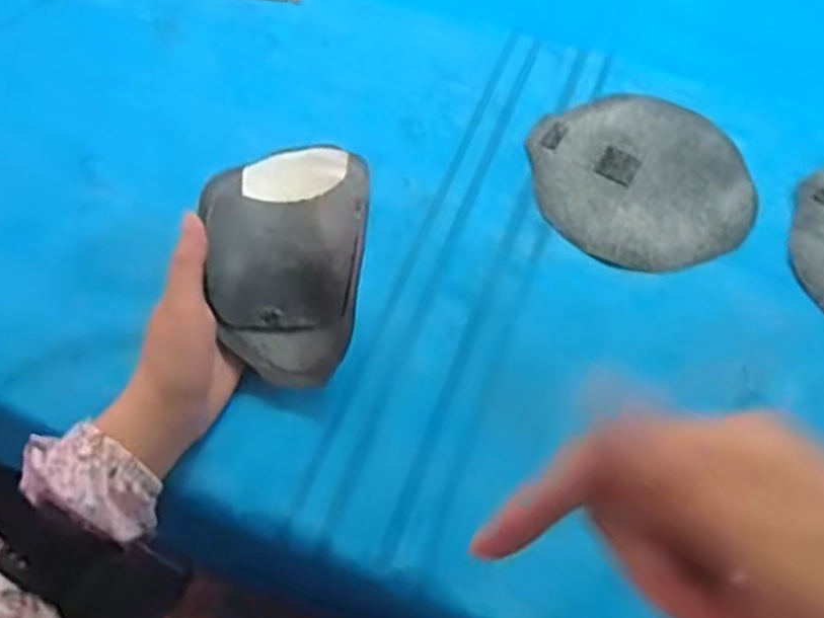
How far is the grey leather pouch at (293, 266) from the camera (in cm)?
47.4
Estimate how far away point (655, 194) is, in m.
0.551
